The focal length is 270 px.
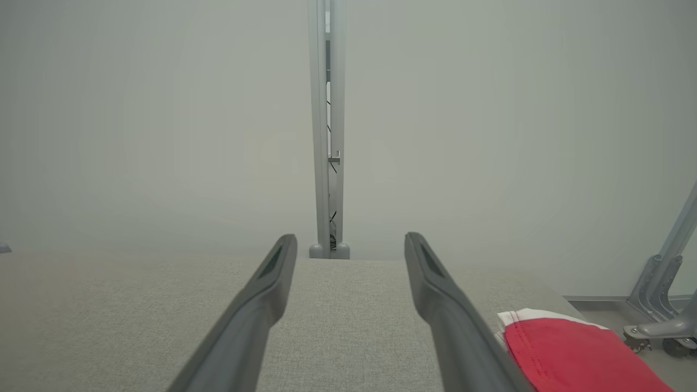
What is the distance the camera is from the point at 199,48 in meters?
0.580

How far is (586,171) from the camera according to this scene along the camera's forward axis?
2.192ft

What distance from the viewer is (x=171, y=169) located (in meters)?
0.685

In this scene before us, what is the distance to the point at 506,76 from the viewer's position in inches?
23.36

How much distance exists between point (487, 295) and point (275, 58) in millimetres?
622

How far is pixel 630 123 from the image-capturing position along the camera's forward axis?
0.618m

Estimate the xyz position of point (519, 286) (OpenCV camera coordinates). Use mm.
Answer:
(268, 106, 414)

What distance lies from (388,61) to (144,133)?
0.605m

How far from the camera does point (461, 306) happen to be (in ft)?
0.241

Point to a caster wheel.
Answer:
[677, 347]

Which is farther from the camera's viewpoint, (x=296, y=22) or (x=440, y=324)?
(x=296, y=22)

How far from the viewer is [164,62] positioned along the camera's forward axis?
590 mm

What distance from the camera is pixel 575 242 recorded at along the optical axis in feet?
2.461

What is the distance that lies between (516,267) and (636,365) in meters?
0.601

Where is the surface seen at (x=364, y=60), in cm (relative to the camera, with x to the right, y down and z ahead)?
(3.7, -35.1, 59.3)

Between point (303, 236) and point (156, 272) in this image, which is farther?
point (303, 236)

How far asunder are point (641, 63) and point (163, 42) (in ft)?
3.523
